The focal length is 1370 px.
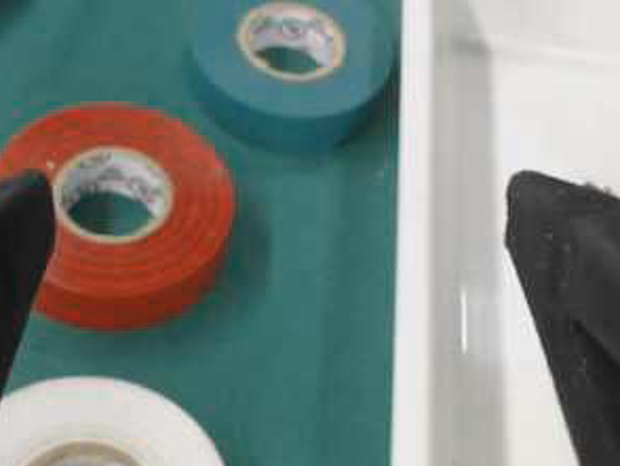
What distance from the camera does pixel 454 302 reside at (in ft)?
1.357

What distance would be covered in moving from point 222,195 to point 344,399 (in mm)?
70

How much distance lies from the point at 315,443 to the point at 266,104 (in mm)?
112

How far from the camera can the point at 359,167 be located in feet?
1.457

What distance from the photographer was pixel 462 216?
0.437 m

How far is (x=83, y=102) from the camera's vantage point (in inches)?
17.42

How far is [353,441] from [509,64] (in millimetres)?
167

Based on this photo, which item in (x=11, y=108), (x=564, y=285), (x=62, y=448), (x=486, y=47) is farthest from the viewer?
(x=486, y=47)

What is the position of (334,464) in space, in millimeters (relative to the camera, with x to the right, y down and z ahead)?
(7, 63, 377)

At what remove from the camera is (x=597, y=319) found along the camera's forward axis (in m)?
0.126

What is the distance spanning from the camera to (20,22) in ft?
1.509

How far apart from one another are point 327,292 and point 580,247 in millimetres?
285

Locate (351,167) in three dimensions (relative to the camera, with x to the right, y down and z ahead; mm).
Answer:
(13, -21, 444)

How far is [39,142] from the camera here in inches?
16.02

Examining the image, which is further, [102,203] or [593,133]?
[593,133]

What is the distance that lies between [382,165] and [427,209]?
6.7 centimetres

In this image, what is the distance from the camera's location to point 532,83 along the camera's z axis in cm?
48.1

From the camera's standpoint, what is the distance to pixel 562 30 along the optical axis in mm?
489

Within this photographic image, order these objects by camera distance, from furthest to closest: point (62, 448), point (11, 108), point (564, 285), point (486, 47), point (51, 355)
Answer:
point (486, 47) > point (11, 108) > point (51, 355) > point (62, 448) > point (564, 285)

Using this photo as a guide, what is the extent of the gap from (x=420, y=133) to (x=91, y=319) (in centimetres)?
10.8

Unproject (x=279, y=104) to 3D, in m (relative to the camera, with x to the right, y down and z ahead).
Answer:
(-0.010, -0.041, 0.432)

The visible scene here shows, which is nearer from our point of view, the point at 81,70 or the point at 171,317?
the point at 171,317

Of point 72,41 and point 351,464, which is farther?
point 72,41
